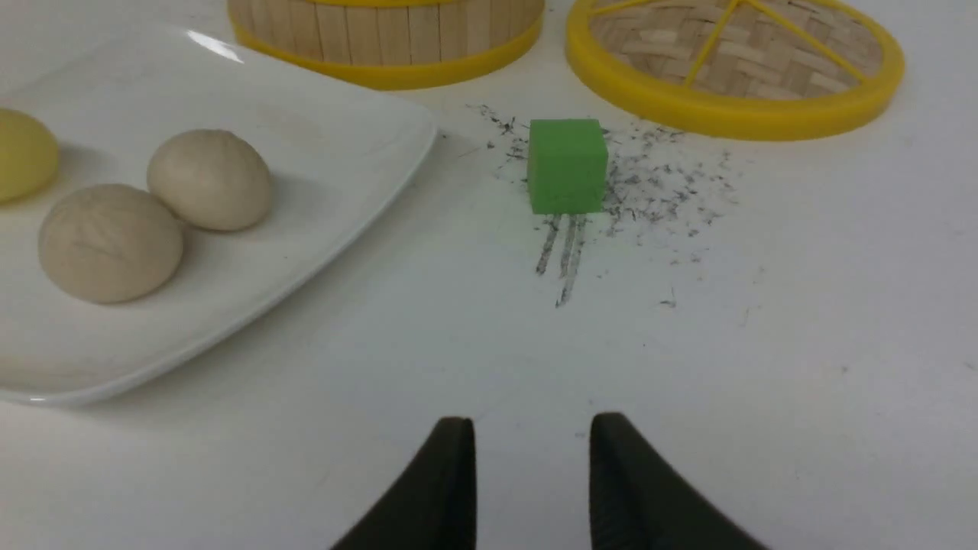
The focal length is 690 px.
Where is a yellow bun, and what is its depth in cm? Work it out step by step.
Position in the image: (28, 143)
Edges: (29, 115), (29, 193)
Size in the image = 193 - 115 = 78 px
Physical size ≈ 3.8 cm
Depth = focal length · physical size / size in the image = 690 · 3.8 / 78 = 33.6 cm
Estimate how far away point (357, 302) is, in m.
0.302
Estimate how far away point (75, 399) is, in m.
0.228
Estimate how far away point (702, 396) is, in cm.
27.0
